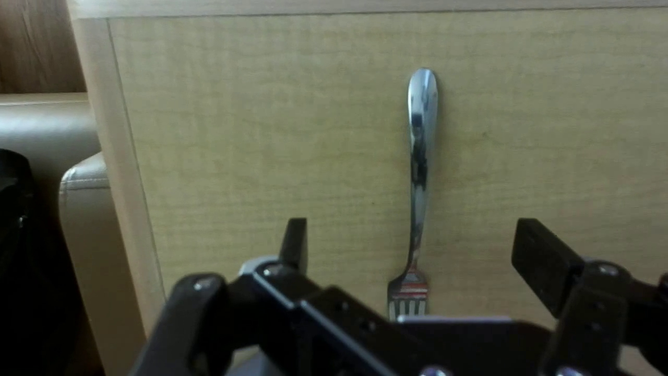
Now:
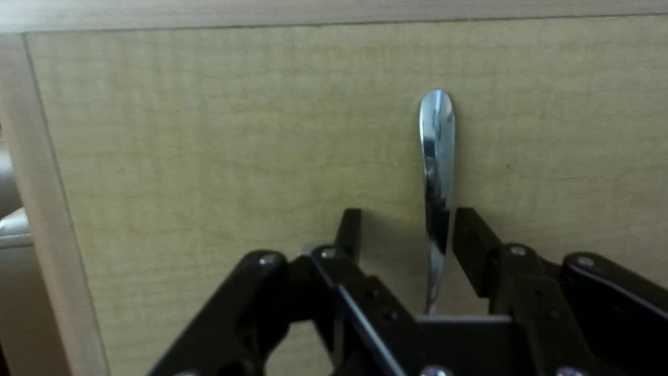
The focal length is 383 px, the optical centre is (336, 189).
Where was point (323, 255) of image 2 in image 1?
on the gripper
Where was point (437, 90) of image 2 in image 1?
[426, 69]
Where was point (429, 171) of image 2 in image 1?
[416, 137]
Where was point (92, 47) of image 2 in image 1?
[155, 30]
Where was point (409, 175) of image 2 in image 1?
[400, 139]
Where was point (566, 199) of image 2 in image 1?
[534, 164]
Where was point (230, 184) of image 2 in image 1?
[257, 140]
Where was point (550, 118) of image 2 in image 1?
[521, 95]
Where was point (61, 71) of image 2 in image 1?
[133, 47]
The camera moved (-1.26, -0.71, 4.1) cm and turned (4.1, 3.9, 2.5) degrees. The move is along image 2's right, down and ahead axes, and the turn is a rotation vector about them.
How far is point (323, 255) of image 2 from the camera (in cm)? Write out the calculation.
Same point in image 1: it moves with the camera, so can't triangulate
Estimated depth ≈ 12.2 cm
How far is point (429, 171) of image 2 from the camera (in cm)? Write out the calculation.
Same point in image 1: (416, 137)
Lens distortion: small
Without the rotation = (416, 137) rotated by (-4.1, -3.9, -2.5) degrees = (387, 162)
Shift in x = 387 - 429 = -42 px
Pixels from centre = 387 - 336 = 51 px
Depth = (focal length · move right - pixels from centre · move ahead) / shift = (383 · (-1.26) - 51 · 4.1) / (-42) = (-482.58 - 209.1) / (-42) = -691.68 / (-42) = 16.5 cm
